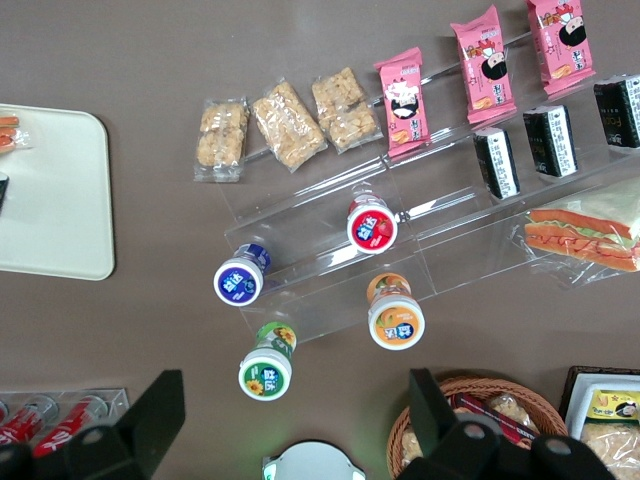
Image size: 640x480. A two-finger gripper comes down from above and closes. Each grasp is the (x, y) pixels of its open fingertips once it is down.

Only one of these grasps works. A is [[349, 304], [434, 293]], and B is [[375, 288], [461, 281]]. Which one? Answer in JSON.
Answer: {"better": "A", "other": "slips"}

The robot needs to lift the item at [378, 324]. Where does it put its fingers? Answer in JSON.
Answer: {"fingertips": [[359, 320], [428, 304]]}

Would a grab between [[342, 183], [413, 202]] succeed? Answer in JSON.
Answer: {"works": false, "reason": "slips"}

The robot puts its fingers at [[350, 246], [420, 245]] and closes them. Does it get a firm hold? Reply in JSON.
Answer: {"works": false, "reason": "blocked"}

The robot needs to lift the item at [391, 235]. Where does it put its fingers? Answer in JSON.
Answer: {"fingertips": [[339, 231], [402, 214]]}

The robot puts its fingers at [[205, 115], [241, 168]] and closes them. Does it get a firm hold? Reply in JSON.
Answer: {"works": false, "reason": "too_narrow"}

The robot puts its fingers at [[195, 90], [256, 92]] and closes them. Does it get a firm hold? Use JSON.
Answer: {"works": false, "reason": "misses"}

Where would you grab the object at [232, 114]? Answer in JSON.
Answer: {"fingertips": [[195, 139], [252, 145]]}

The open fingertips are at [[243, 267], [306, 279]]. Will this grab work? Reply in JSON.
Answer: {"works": false, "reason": "finger_hits_object"}

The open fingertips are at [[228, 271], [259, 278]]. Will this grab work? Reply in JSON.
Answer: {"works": false, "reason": "too_narrow"}

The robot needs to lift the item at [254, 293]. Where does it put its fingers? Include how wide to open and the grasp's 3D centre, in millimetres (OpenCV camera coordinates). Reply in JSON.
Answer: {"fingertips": [[218, 256], [269, 291]], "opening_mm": 76, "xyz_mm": [-99, 42, 475]}

